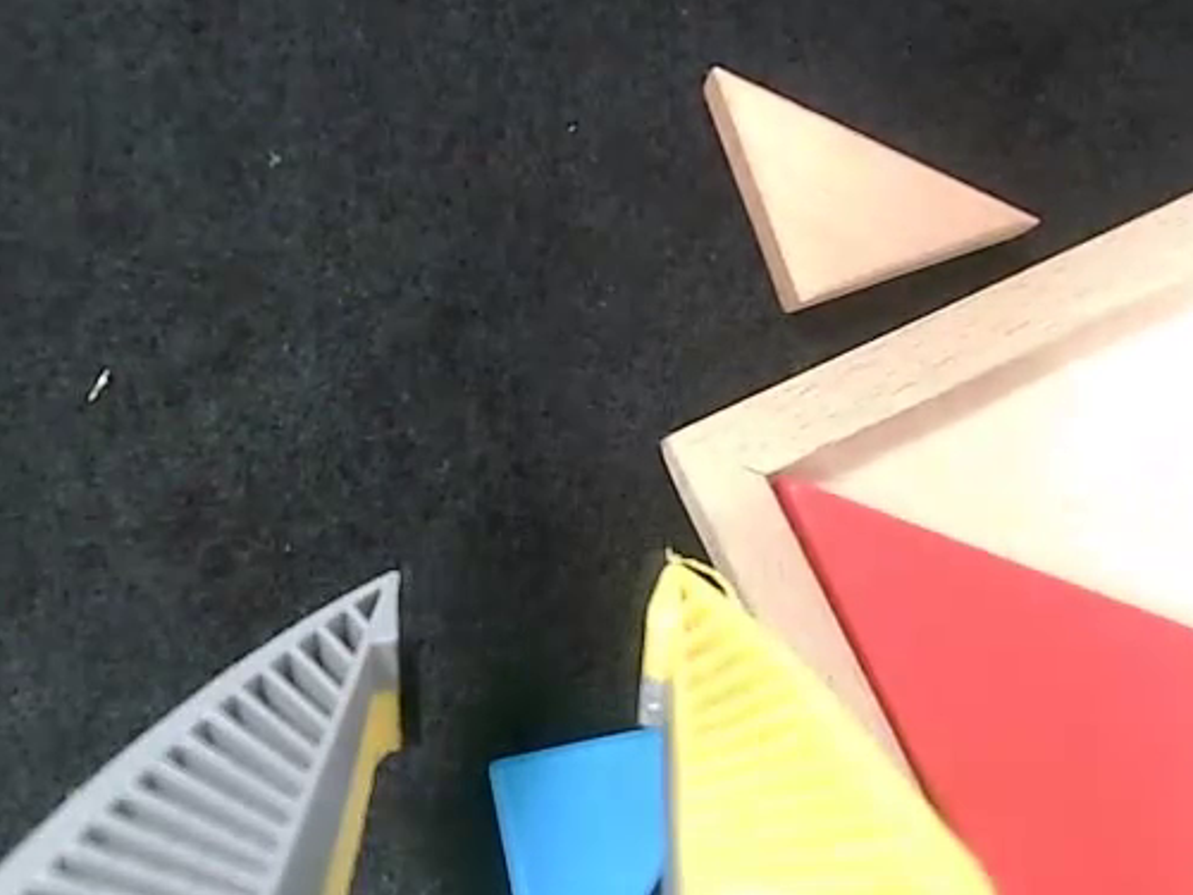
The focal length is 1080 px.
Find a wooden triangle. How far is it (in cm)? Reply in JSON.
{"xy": [841, 192], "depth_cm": 14.8}
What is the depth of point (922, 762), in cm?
12.4
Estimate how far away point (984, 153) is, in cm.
15.6
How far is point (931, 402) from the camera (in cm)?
14.1
